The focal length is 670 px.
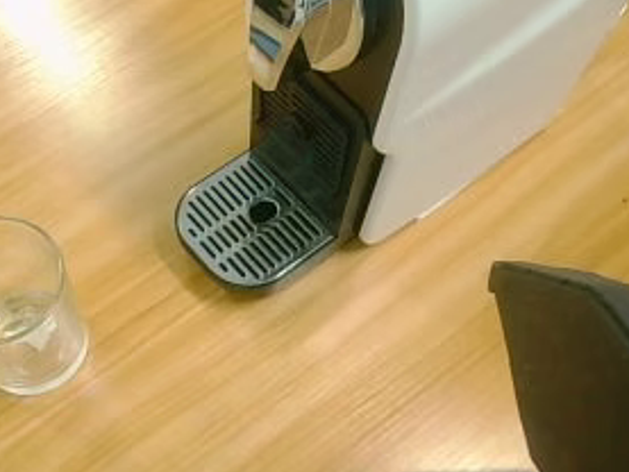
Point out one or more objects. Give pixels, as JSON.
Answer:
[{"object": "empty-looking clear glass", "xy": [5, 305]}]

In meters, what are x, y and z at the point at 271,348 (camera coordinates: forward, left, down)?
(0.401, 0.025, 0.067)

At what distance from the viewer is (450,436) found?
38.7 cm

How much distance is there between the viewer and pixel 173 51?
1.697 feet

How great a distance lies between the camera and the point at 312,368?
1.306ft

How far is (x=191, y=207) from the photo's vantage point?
417mm

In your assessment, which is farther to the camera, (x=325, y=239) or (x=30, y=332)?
(x=325, y=239)

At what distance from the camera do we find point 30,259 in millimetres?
370

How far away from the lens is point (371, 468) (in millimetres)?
370

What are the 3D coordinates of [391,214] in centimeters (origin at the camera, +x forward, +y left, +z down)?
(42.1, -4.5, -1.2)

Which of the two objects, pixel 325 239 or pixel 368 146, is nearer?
pixel 368 146

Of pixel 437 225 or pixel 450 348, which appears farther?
pixel 437 225

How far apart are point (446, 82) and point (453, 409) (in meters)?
0.181

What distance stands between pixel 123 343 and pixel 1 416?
8.2 cm

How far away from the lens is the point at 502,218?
0.473 m

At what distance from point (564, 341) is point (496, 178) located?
399 millimetres

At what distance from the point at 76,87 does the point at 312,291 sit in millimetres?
229

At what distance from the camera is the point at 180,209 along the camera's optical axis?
41.5cm
